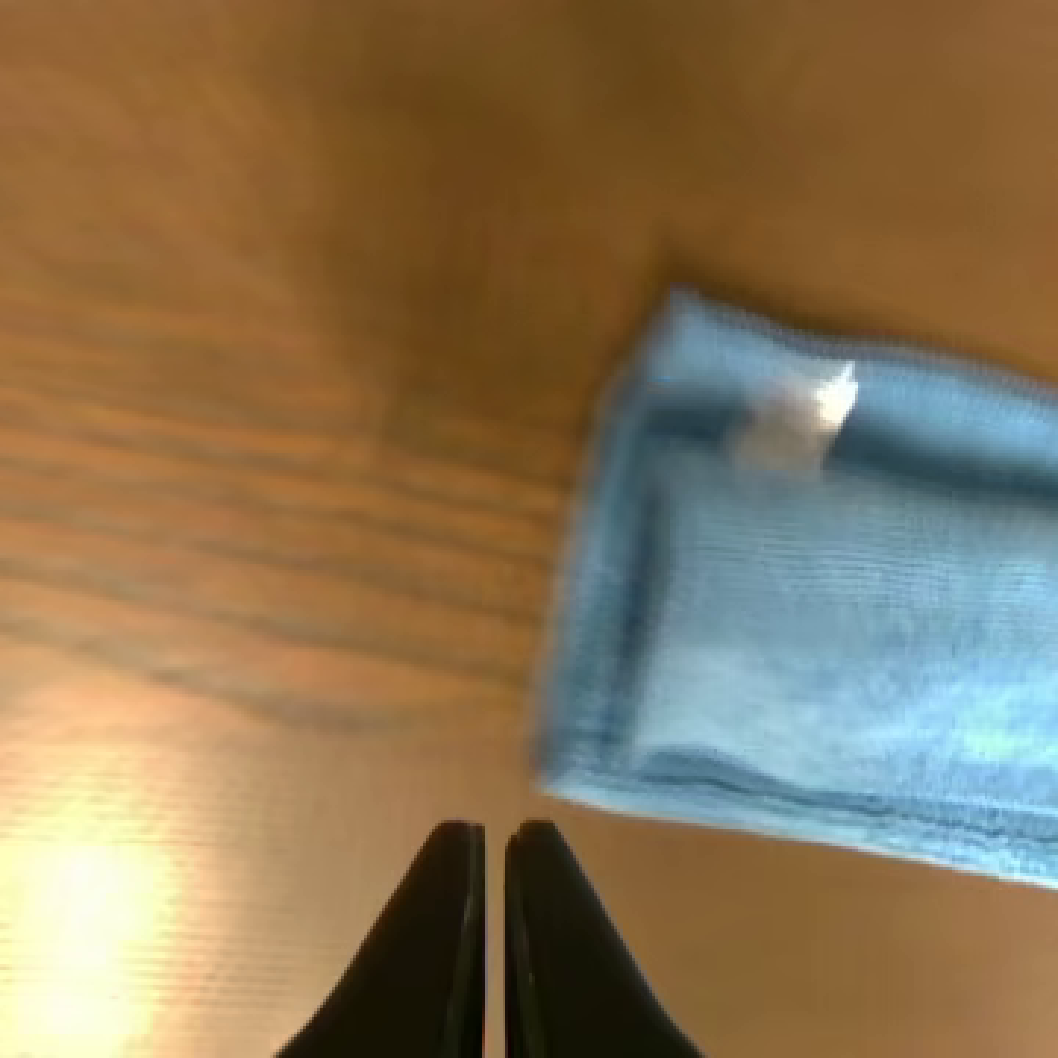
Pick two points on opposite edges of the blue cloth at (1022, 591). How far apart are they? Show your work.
Real size ≈ 13.0 cm
Endpoints: (974, 867), (1057, 395)
Size in pixels = √((1057 - 974)² + (867 - 395)²) = 479 px
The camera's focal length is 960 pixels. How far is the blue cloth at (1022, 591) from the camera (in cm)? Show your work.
Depth = focal length × real size / size in pixels = 960 × 13.0 / 479 = 26.1 cm
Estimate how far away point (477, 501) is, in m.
0.228
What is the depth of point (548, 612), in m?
0.233
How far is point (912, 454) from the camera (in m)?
0.245
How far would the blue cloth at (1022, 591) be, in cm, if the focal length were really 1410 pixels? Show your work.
Depth = focal length × real size / size in pixels = 1410 × 13.0 / 479 = 38.3 cm
